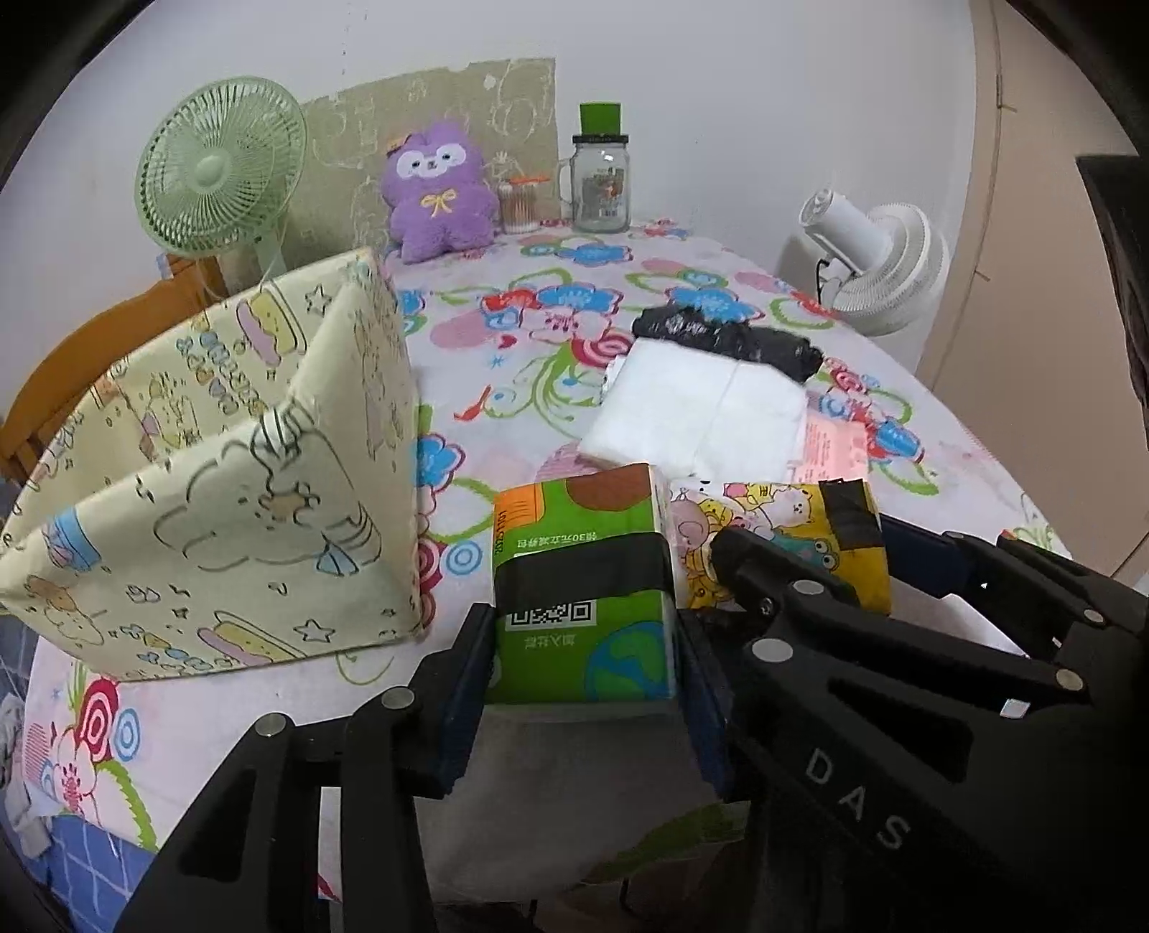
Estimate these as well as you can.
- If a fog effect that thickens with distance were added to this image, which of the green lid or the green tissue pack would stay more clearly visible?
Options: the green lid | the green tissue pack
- the green tissue pack
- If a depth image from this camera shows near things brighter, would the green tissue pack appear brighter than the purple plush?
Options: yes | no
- yes
